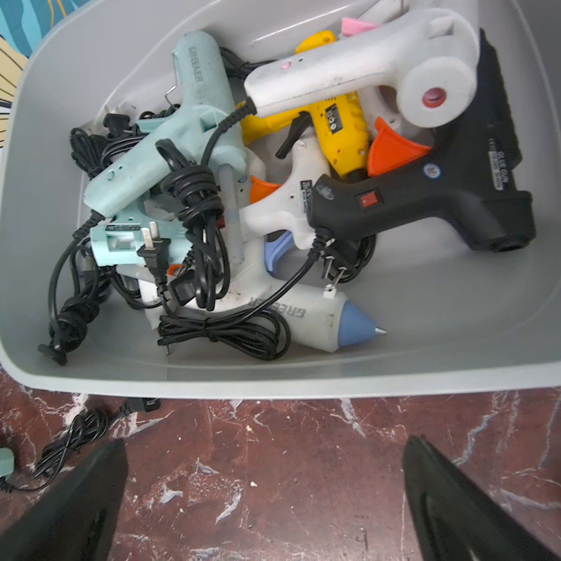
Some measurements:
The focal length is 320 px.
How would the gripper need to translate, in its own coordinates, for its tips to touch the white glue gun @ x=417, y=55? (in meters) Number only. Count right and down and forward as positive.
[0.085, -0.112, 0.147]
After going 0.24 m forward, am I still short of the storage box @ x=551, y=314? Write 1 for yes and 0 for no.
0
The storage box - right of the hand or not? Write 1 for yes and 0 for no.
1
